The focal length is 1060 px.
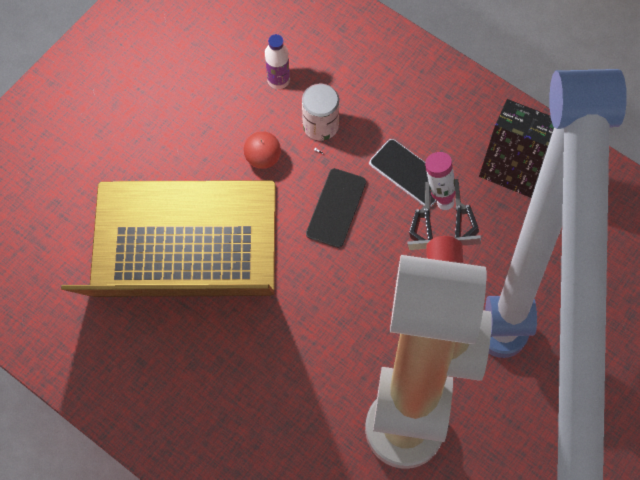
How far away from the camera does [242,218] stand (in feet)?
6.90

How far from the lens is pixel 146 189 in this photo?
6.983 feet

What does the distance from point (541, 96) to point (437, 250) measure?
4.865ft

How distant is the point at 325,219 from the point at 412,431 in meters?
0.53

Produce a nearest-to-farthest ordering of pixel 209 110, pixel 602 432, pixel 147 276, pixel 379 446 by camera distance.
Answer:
pixel 602 432
pixel 379 446
pixel 147 276
pixel 209 110

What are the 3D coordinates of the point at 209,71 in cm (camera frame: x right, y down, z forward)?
(-23.3, -35.6, 224.5)

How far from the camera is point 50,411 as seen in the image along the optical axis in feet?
8.93

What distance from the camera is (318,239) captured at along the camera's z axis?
2.09 metres

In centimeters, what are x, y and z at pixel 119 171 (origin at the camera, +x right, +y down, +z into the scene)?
(-40.7, -13.9, 215.7)

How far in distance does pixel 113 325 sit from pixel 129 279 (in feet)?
0.31

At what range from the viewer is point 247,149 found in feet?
6.93

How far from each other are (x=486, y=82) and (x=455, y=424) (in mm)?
731

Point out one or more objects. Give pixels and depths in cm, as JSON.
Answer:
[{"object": "phone", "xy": [402, 169], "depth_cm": 214.8}, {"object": "laptop", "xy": [182, 239], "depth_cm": 208.6}]

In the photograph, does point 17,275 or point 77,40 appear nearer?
point 17,275

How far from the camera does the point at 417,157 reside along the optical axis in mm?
2158

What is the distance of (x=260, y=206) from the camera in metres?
2.11

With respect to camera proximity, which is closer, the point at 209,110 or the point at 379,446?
the point at 379,446

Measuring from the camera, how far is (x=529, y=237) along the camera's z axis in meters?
1.64
